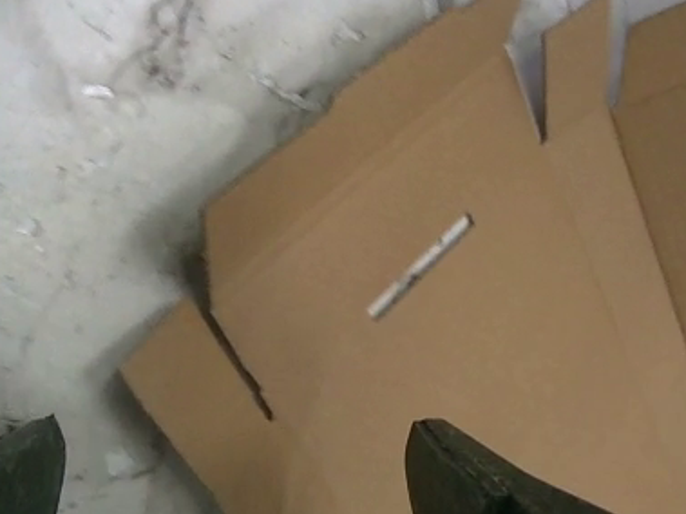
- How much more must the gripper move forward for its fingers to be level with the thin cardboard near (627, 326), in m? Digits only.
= 0.090
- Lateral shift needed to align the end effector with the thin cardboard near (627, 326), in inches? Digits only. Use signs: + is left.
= -5.6
